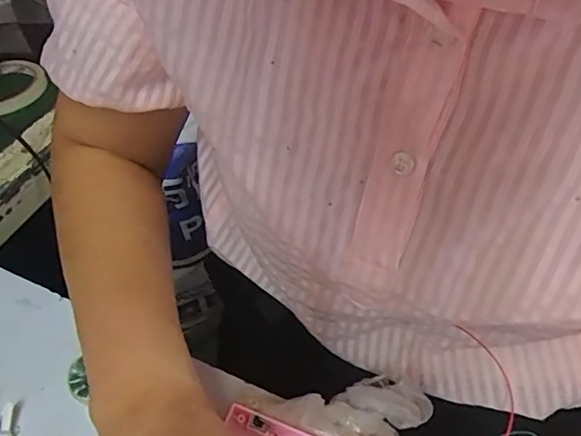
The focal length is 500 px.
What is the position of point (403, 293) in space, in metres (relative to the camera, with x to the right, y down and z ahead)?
(0.060, 0.041, 0.273)

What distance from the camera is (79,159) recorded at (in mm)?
333

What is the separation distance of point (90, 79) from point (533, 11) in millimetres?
226

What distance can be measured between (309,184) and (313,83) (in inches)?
1.98

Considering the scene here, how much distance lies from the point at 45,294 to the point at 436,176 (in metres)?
0.300

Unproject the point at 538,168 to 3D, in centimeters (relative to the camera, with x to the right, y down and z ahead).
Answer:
(10.5, -2.1, 22.2)

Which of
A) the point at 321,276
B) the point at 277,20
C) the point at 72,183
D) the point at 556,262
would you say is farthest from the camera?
the point at 72,183

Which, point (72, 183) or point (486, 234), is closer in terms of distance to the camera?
point (486, 234)

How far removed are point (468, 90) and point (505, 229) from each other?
67 mm

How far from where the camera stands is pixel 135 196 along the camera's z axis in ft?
1.059

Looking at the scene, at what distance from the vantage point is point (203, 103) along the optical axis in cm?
24.0

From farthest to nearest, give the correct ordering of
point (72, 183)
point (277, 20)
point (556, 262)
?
point (72, 183), point (556, 262), point (277, 20)

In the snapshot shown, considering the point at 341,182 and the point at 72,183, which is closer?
the point at 341,182

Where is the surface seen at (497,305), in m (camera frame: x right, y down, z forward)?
(0.104, 0.044, 0.261)

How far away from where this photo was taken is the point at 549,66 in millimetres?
201

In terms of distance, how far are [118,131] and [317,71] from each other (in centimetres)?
17.9

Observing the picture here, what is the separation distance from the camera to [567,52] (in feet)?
0.643

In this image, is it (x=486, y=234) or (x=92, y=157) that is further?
(x=92, y=157)

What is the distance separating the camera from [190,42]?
0.230m

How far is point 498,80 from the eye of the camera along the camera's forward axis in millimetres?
214

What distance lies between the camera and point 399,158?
0.245m

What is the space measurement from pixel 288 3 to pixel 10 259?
0.396m

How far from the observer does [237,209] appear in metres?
0.308
